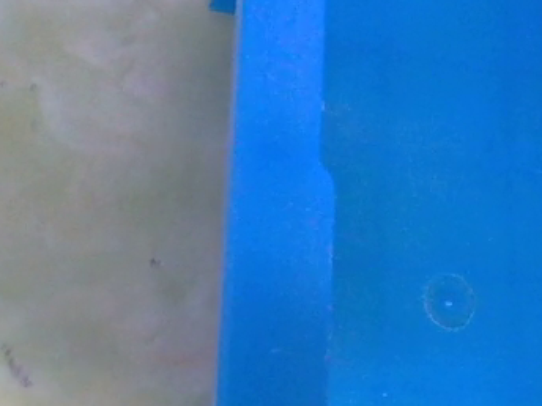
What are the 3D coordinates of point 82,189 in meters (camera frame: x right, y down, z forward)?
(-0.052, -0.003, 0.173)

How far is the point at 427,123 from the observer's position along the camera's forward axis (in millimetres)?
196

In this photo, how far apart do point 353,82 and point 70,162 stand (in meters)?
0.088

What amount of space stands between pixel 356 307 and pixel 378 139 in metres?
0.053

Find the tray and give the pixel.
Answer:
[281, 192]

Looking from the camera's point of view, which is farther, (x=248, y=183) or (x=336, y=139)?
(x=336, y=139)

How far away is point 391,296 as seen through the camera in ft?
0.591

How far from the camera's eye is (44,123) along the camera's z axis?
17.6 cm

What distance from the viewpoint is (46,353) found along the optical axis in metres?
0.160

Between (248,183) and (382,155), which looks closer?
(248,183)

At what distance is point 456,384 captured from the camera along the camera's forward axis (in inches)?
6.98

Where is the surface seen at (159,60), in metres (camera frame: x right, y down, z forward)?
(-0.033, -0.042, 0.186)

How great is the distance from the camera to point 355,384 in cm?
17.2

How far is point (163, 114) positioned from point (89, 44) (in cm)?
2.9

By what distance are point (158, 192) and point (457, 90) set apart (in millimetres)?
101

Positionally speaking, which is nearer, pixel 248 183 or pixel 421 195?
pixel 248 183

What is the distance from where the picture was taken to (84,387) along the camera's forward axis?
0.160 meters

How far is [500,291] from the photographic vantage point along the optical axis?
0.613 feet
